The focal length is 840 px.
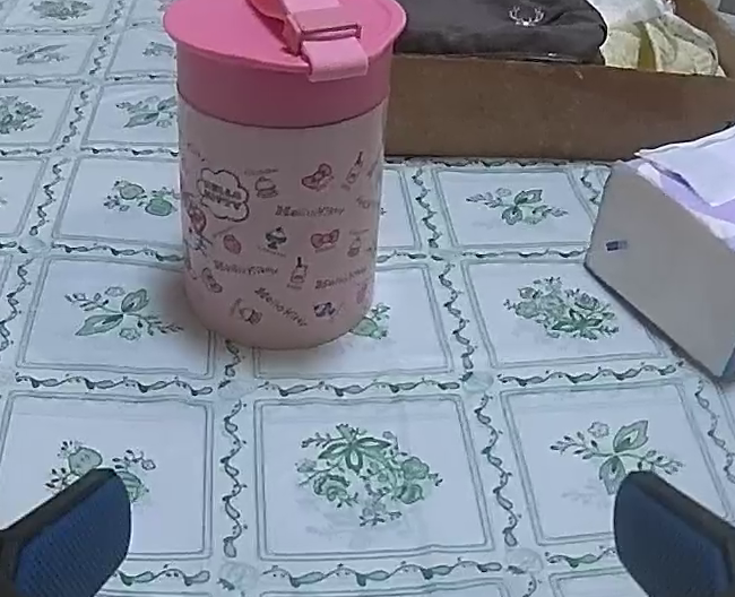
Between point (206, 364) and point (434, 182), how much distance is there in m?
0.18

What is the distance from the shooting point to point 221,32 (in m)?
0.28

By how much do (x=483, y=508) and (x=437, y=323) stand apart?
9.8 cm

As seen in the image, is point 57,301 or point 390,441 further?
point 57,301

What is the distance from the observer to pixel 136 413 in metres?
0.32

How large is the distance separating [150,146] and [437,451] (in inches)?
9.68

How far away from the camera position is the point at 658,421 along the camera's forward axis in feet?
1.10

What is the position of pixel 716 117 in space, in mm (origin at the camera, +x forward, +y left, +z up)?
(476, -213, 110)

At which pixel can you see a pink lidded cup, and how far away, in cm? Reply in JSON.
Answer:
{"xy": [284, 172], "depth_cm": 30.1}

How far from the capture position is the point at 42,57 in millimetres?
527

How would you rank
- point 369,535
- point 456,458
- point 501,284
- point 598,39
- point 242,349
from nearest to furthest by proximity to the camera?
point 369,535
point 456,458
point 242,349
point 501,284
point 598,39

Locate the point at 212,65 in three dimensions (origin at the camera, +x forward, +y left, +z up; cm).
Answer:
(28.1, 5.4, 8.0)

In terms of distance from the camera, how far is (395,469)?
30.9 cm

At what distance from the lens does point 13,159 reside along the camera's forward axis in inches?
16.94

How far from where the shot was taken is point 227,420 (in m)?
0.32

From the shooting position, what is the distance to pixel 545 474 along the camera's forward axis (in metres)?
0.31

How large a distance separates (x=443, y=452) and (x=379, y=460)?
0.03 meters

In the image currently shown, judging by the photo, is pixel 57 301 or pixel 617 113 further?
pixel 617 113
